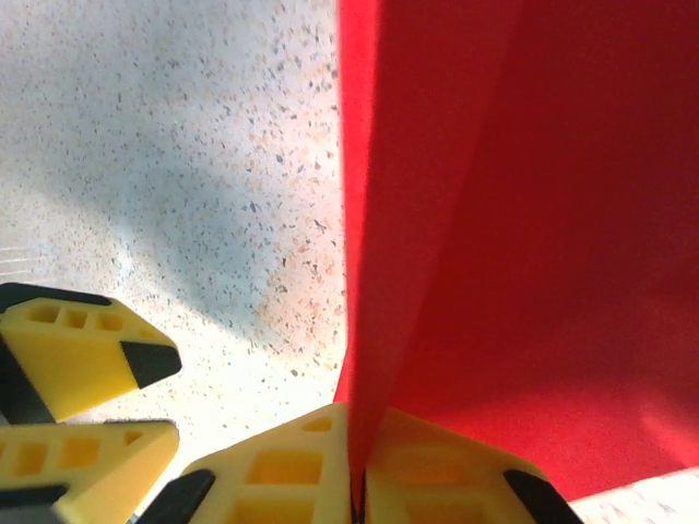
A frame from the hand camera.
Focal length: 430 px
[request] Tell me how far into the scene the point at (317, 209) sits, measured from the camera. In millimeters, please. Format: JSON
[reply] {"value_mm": 164}
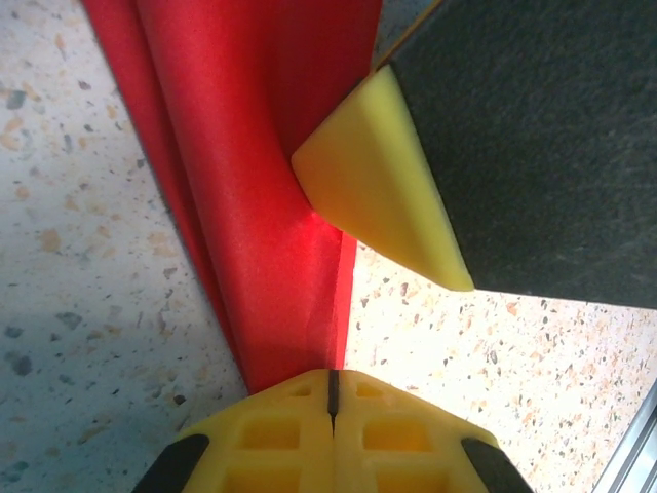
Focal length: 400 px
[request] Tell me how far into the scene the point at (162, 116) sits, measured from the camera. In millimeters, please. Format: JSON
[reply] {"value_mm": 72}
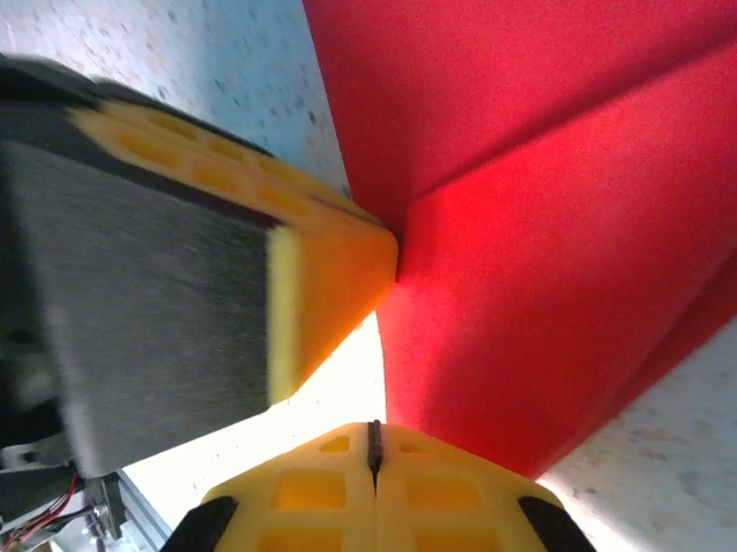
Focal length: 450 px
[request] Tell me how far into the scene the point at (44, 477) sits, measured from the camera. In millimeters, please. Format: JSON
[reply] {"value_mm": 380}
